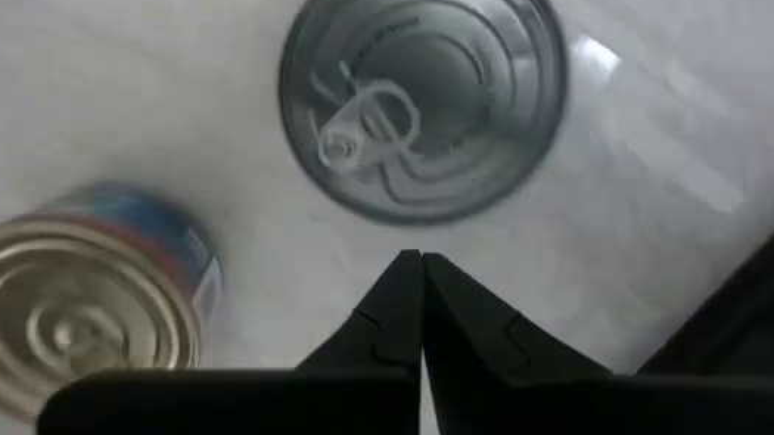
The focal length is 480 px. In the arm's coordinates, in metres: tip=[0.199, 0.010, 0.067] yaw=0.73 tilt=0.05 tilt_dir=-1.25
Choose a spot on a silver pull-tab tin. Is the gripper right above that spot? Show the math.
Silver pull-tab tin: at (422, 78)
Where the gripper would land: (411, 156)
Gap right in the picture ~ 0.003 m
Gap up in the picture ~ 0.028 m
Picture right, in the arm's axes = (cos(yaw), sin(yaw)) = (cos(0.73), sin(0.73)) = (0.745, 0.667)
Picture up, in the arm's axes = (-sin(yaw), cos(yaw)) = (-0.667, 0.745)
Move = gap right * picture right + gap up * picture up = 0.003 * (0.745, 0.667) + 0.028 * (-0.667, 0.745) = (-0.016, 0.023) m
Target = tip + move = (0.199, 0.010) + (-0.016, 0.023) = (0.183, 0.033) m
Distance to move = sqrt((-0.016)**2 + 0.023**2) = 0.028 m
Lined up (within 0.02 m)? 0.028 >= 0.02, so no
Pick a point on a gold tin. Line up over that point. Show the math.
Gold tin: at (70, 316)
Where the gripper would land: (411, 156)
Gap right in the picture ~ -0.113 m
Gap up in the picture ~ -0.041 m
Picture right, in the arm's axes = (cos(yaw), sin(yaw)) = (cos(0.73), sin(0.73)) = (0.745, 0.667)
Picture up, in the arm's axes = (-sin(yaw), cos(yaw)) = (-0.667, 0.745)
Move = gap right * picture right + gap up * picture up = -0.113 * (0.745, 0.667) + (-0.041) * (-0.667, 0.745) = (-0.057, -0.106) m
Target = tip + move = (0.199, 0.010) + (-0.057, -0.106) = (0.142, -0.096) m
Distance to move = sqrt((-0.057)**2 + (-0.106)**2) = 0.120 m
Lined up before moving (within 0.02 m)? 0.120 >= 0.02, so no
